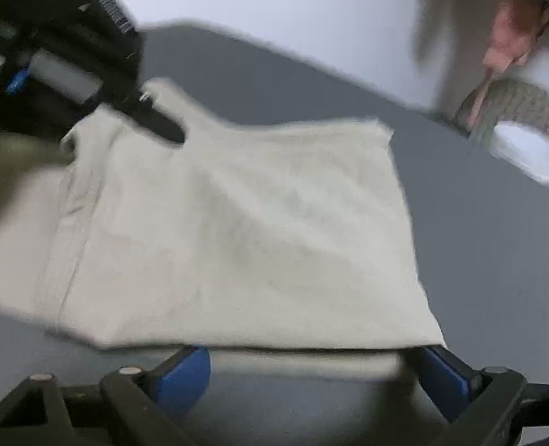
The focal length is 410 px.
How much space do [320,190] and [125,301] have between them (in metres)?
0.115

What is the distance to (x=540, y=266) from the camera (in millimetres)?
225

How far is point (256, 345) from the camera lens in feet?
0.489

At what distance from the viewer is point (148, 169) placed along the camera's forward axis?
21.8 cm

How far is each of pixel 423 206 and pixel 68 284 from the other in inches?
8.43

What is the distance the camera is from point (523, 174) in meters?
0.321

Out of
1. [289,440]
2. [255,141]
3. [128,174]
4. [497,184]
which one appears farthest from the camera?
[497,184]

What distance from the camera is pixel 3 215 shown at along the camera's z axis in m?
0.201

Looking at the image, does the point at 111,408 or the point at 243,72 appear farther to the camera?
the point at 243,72

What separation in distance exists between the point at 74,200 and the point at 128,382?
0.450 feet

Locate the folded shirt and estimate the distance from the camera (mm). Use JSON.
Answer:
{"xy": [240, 229], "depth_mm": 194}

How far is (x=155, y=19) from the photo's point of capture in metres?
0.611

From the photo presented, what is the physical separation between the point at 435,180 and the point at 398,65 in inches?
38.83

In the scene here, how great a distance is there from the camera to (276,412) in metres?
0.142

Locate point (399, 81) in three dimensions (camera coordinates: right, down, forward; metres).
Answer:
(0.376, -0.442, 1.186)

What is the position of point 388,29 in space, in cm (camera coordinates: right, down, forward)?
(29.8, -53.2, 101.2)

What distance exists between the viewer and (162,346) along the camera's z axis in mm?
149

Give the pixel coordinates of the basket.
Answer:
[529, 128]
